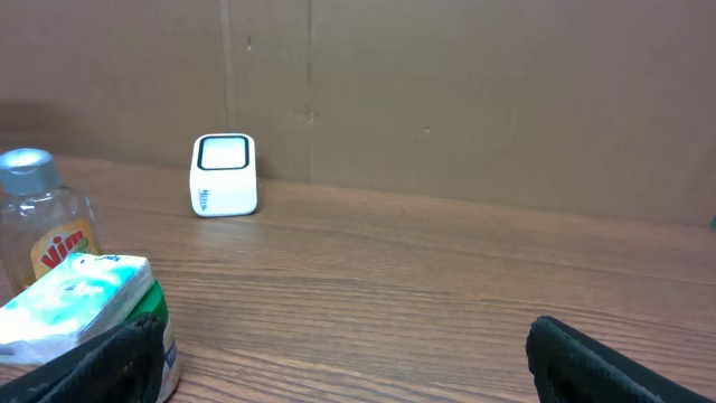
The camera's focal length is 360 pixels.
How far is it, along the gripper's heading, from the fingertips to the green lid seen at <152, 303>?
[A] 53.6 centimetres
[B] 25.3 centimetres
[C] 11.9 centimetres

C

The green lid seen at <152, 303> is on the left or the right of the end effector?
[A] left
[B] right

A

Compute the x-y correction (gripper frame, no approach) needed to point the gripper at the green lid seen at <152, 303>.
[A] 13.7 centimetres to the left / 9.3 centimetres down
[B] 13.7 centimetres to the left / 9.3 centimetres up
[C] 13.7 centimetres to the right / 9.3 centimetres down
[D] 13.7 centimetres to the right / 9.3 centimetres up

A

